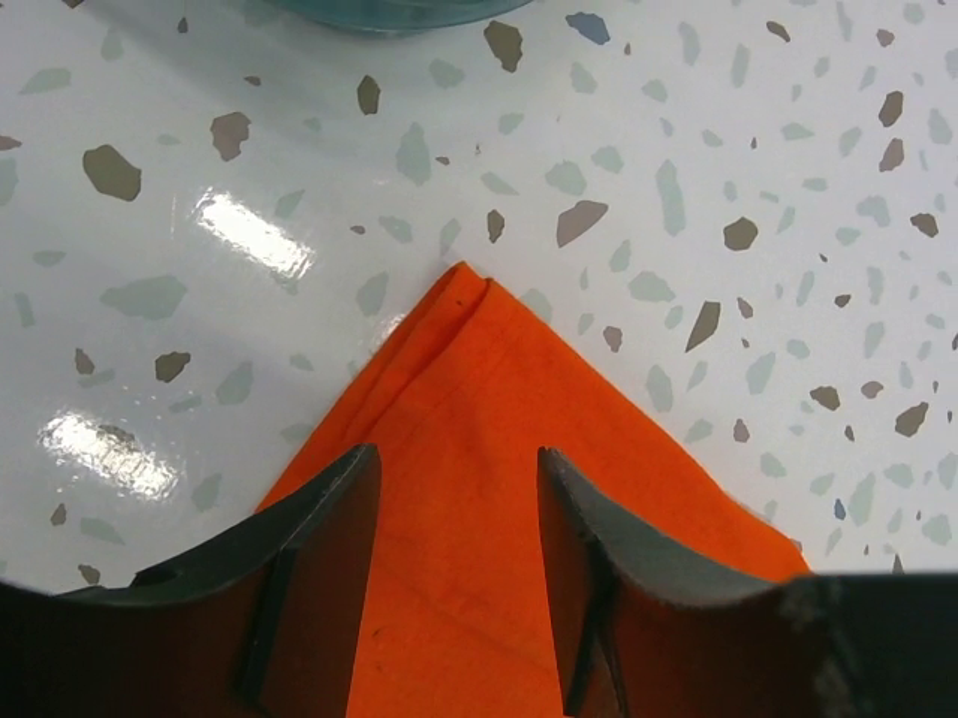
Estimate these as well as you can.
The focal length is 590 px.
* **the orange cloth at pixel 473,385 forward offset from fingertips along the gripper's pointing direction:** 0.059 m
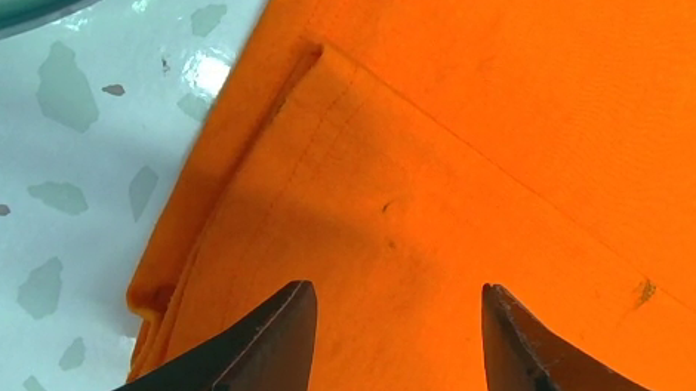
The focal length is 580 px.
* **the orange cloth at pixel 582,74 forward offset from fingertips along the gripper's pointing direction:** 0.106 m
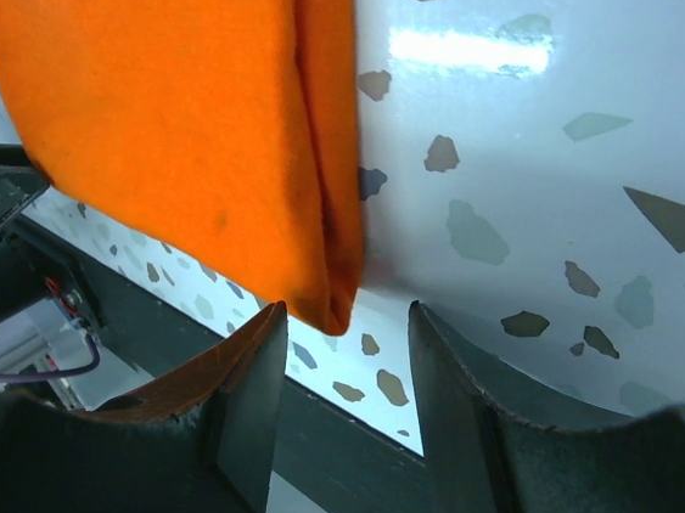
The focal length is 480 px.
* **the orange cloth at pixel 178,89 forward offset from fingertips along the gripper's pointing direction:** 0.058 m
